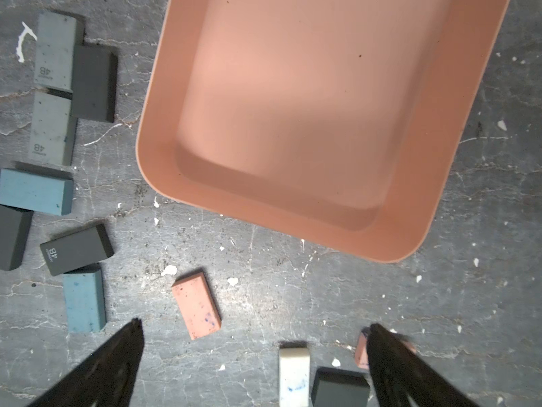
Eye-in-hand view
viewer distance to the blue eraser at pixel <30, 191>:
16 centimetres
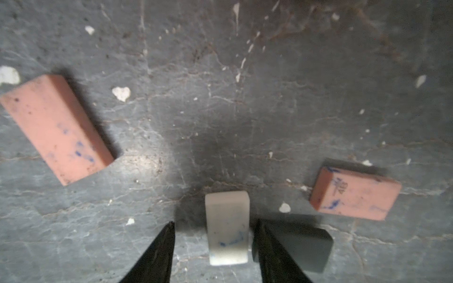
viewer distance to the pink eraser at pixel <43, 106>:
7 centimetres
